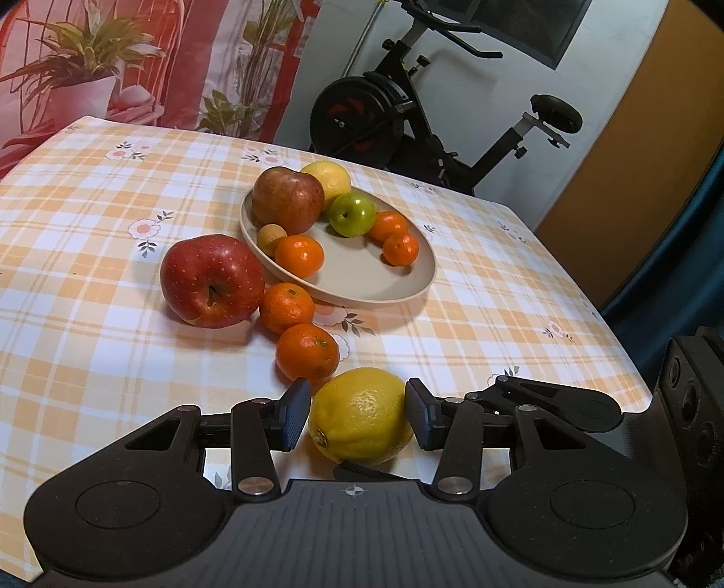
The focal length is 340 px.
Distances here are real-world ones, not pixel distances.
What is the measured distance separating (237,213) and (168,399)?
206 mm

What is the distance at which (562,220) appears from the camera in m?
0.81

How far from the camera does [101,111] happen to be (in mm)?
408

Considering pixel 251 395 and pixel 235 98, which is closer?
pixel 251 395

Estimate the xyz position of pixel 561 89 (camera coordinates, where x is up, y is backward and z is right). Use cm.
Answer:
(91.7, -101.1, 87.2)

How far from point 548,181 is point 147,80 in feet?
4.86

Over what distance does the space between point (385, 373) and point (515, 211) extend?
1498 mm

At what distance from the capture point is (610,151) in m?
0.64

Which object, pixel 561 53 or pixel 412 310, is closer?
pixel 412 310

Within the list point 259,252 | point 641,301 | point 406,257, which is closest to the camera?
point 259,252

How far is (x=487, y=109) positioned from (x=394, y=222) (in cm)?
130.8

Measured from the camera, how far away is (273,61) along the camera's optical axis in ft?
2.47

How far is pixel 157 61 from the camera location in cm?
45.2

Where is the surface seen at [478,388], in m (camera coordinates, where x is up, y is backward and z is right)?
(-0.069, -0.268, 0.104)

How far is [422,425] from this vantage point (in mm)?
112

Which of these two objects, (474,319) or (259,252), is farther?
(474,319)

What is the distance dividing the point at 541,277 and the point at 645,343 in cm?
40.9

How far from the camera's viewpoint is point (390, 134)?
1.26m

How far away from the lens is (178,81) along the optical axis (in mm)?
542

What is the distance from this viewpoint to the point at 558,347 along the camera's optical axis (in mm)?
361

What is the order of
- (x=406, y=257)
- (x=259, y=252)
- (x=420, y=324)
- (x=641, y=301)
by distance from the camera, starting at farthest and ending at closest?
(x=641, y=301)
(x=406, y=257)
(x=420, y=324)
(x=259, y=252)

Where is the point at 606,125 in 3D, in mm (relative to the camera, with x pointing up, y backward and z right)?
(479, -615, 664)

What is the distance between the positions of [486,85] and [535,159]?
1.293ft
